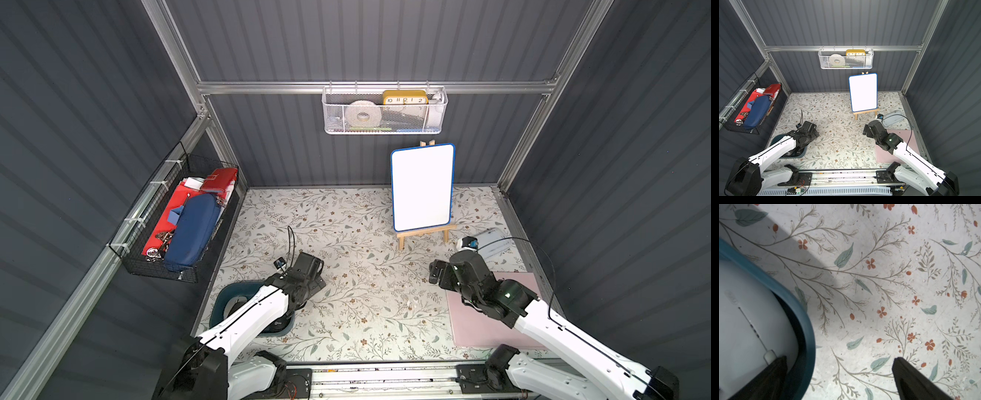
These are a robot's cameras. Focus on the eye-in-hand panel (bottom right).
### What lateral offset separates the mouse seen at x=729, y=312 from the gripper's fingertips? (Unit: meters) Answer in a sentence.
I need to move sideways to line up with the mouse seen at x=729, y=312, and the move is 0.070 m left.

